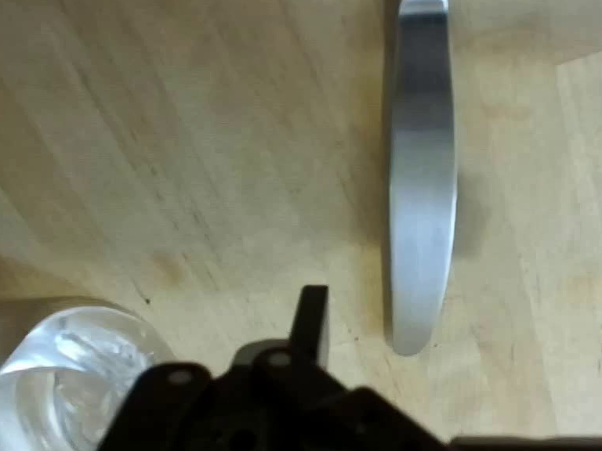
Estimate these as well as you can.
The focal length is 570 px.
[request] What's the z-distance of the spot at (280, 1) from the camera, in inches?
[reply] 6.8 inches
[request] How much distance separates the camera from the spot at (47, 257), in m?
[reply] 0.220 meters
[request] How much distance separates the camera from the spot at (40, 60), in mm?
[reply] 187 millimeters
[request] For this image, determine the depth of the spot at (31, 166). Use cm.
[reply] 20.4 centimeters
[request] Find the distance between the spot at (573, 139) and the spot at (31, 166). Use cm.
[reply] 18.0 centimeters
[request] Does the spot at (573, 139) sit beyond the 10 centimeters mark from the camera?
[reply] Yes
